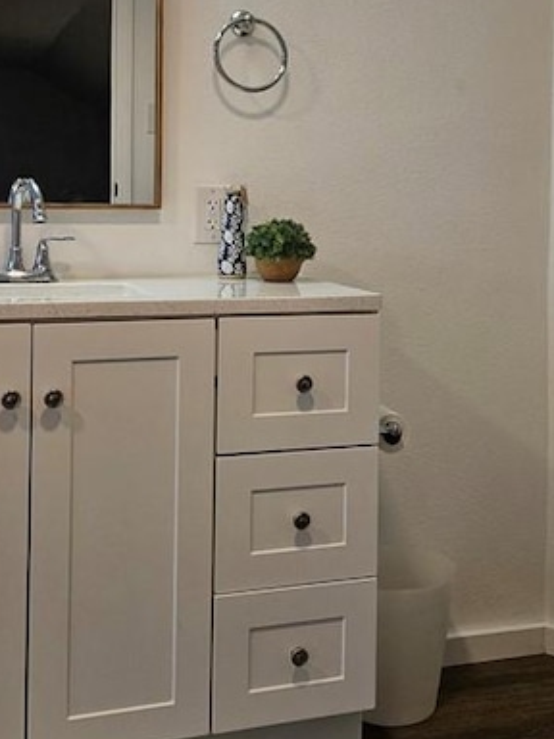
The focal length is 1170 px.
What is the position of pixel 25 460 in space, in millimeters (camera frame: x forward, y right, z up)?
(2104, -436, -156)

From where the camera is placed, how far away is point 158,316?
216cm

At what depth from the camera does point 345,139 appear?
8.96 ft

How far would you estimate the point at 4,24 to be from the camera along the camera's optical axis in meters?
2.47

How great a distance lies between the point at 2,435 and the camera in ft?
6.85

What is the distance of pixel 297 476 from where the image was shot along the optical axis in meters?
2.27

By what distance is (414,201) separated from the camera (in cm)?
280

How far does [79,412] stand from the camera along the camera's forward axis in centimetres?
213

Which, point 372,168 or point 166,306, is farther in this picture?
point 372,168

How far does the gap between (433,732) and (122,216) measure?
1.30 meters

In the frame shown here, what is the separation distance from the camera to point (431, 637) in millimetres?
2579

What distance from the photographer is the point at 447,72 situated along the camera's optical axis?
9.13 ft

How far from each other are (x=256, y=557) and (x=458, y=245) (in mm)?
1001

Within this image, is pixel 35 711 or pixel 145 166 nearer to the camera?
pixel 35 711

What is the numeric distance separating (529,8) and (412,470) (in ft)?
3.91

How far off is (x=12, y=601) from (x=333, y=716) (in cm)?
69

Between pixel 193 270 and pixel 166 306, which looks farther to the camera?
pixel 193 270

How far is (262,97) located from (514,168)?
26.8 inches

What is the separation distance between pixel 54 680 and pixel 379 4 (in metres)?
1.65

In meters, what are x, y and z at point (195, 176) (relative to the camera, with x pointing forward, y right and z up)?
(2.65, -0.19, 0.44)

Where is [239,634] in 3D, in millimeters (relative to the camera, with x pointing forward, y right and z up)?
(2267, -67, -492)
